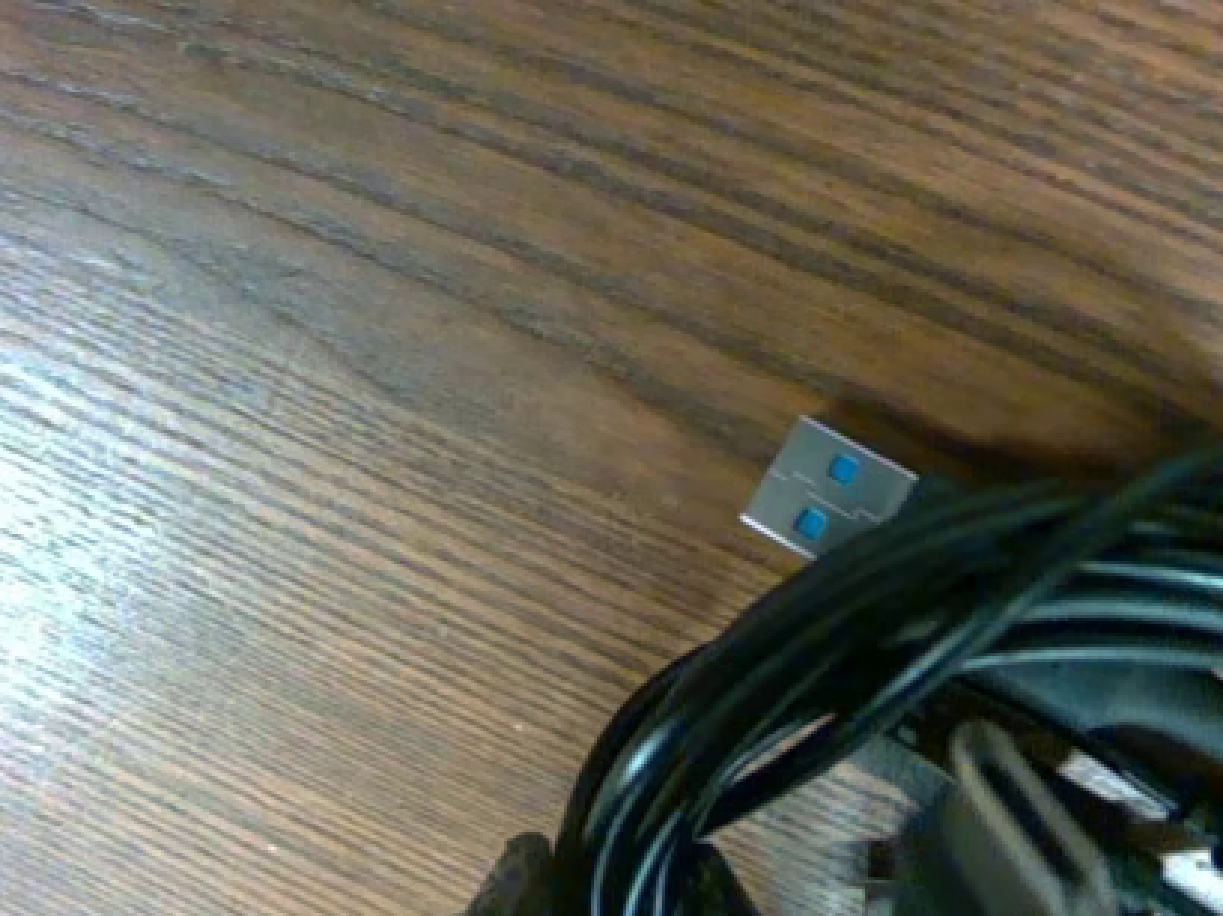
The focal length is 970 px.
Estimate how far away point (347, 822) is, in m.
0.125
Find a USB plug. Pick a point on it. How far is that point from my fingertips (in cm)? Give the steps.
Where the fingertips would meet: pixel (627, 889), depth ≈ 9.5 cm
USB plug: pixel (833, 490), depth ≈ 10.0 cm
Forward = object depth − fingertip depth = 10.0 − 9.5 = 0.5 cm
Right of the fingertips ≈ 2.1 cm
Down from the fingertips ≈ -3.9 cm
Total distance = √(forward² + right² + down²) = √(0.5² + 2.1² + (-3.9)²) = 4.5 cm
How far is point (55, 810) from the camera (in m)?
0.135
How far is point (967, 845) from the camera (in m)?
0.092
